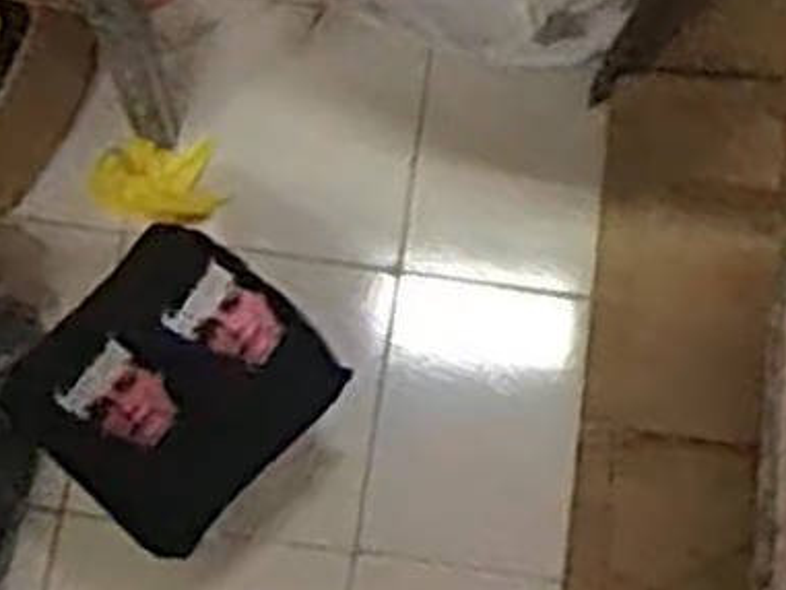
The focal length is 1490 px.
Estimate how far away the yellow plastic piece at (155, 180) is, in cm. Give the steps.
Endpoints: (90, 195), (220, 195)
True size ≈ 14.3 cm
Size in pixels = 220 - 90 = 130 px
Distance = focal length · true size / size in pixels = 1490 · 14.3 / 130 = 163.9 cm
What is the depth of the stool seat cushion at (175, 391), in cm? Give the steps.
Endpoints: (272, 285), (78, 485)
True size ≈ 26.2 cm
Size in pixels = √((272 - 78)² + (485 - 285)²) = 279 px
Distance = focal length · true size / size in pixels = 1490 · 26.2 / 279 = 139.9 cm
